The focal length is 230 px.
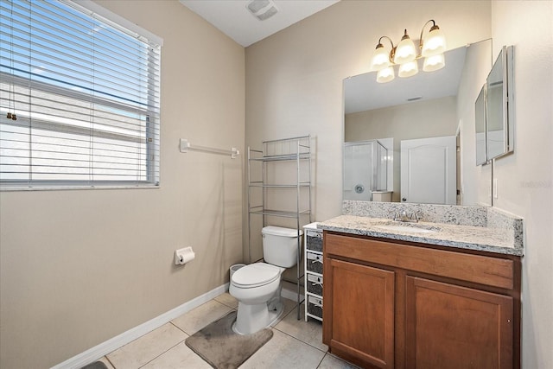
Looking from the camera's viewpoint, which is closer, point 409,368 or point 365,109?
point 409,368

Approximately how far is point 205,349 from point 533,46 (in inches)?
92.8

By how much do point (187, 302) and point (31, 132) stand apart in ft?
5.62

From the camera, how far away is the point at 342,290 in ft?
4.72

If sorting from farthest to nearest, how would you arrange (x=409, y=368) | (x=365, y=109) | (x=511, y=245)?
(x=365, y=109)
(x=409, y=368)
(x=511, y=245)

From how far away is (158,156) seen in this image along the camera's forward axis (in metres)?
1.89

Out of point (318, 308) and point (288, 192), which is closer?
point (318, 308)

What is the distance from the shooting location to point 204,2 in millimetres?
2018

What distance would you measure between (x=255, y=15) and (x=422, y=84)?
5.34 ft

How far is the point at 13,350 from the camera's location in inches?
48.8

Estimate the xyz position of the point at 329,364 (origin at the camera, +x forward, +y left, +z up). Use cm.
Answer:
(149, -35, -118)

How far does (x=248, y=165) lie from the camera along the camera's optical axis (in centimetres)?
244

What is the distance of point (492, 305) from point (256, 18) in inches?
107

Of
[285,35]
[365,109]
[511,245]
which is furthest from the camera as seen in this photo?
[285,35]

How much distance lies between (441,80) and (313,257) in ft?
5.37

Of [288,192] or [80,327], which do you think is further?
[288,192]

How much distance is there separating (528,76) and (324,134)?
52.8 inches

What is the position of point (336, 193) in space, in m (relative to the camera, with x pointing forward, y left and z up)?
(2.06, -0.55, -0.08)

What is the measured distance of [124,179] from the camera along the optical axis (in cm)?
172

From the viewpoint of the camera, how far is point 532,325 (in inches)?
33.6

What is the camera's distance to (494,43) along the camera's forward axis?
1.39m

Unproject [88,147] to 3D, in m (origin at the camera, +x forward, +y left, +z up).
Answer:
(1.53, 1.27, 0.25)

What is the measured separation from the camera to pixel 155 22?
6.12 feet
